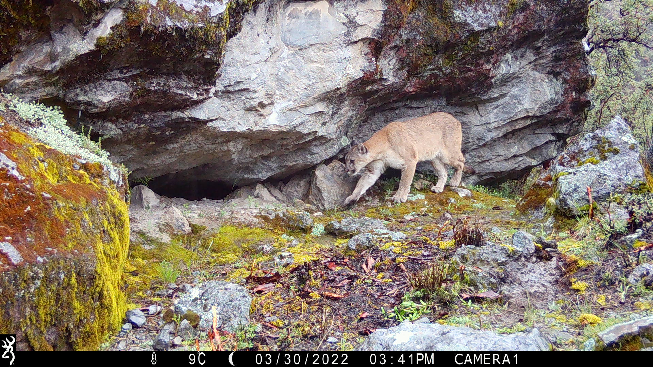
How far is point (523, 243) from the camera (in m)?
4.117
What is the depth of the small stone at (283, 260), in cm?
489.5
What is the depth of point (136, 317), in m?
3.375
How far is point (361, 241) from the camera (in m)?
4.879
